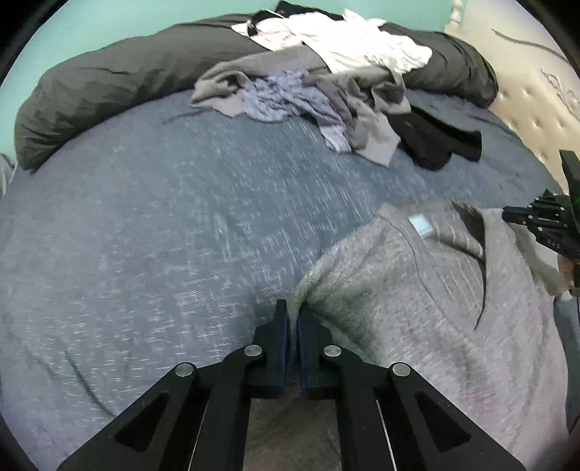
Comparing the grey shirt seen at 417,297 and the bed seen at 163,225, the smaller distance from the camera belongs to the grey shirt.
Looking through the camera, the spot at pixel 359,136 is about 28.8 cm away.
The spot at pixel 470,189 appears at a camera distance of 28.1 cm.
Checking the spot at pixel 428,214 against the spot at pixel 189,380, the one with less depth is the spot at pixel 189,380.
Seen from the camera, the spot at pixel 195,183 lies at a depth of 23.4 cm.
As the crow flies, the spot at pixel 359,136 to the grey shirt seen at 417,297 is 23.9 cm.
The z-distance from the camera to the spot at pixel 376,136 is 30.5 cm.
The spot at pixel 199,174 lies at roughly 24.2 cm from the camera.
